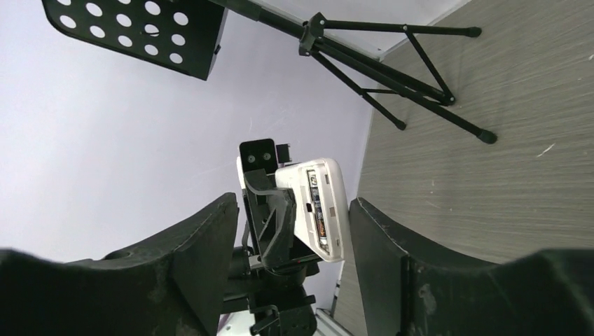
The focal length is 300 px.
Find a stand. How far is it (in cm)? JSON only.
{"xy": [357, 61], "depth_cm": 45.3}
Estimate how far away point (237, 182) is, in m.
0.747
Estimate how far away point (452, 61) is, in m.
0.592
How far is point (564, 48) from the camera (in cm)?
40.5
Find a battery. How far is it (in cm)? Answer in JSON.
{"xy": [312, 178], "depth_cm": 16.0}
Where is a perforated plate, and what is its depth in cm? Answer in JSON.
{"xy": [166, 31], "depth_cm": 50.8}
